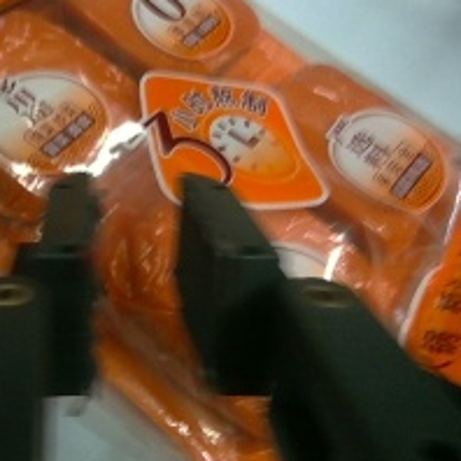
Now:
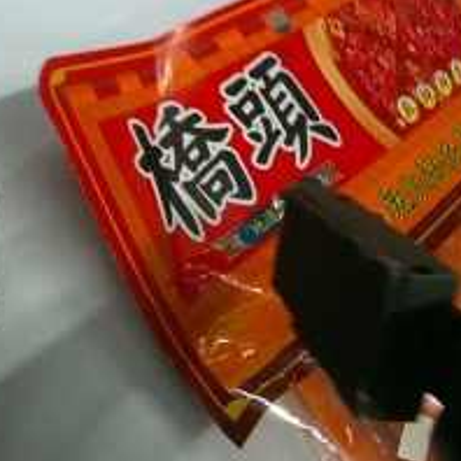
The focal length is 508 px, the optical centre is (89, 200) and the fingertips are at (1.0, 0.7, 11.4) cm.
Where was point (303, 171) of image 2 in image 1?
out of view
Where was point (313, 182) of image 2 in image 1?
out of view
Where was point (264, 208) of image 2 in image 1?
out of view
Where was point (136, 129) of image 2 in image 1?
out of view
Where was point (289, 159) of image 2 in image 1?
out of view
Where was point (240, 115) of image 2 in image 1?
out of view
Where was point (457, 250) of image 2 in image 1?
[7, 31]
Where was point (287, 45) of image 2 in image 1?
out of view
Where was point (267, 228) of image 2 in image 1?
out of view
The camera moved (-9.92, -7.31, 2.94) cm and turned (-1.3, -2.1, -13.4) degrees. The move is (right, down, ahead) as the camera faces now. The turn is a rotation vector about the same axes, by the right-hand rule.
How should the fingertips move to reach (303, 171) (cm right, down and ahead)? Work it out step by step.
Same point in image 1: out of view, so can't triangulate
Depth by eye ≈ 13.6 cm
Right of the camera = (x − centre x) × depth / focal length = (303 − 89) × 13.6 / 508 = 5.7 cm
Down from the camera = (y − centre y) × depth / focal length = (171 − 200) × 13.6 / 508 = -0.8 cm
Offset = (right, down, depth) − fingertips = (5.7, -0.8, 13.6) − (1.0, 0.7, 11.4) = (4.7, -1.5, 2.2) cm
If I closed now, would that point be between the fingertips? no
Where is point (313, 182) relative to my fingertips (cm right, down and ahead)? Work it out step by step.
Same point in image 1: out of view, so can't triangulate
Depth by eye ≈ 13.6 cm
Right of the camera = (x − centre x) × depth / focal length = (313 − 89) × 13.6 / 508 = 6.0 cm
Down from the camera = (y − centre y) × depth / focal length = (182 − 200) × 13.6 / 508 = -0.5 cm
Offset = (right, down, depth) − fingertips = (6.0, -0.5, 13.6) − (1.0, 0.7, 11.4) = (5.0, -1.2, 2.2) cm
If I closed now, would that point be between the fingertips? no
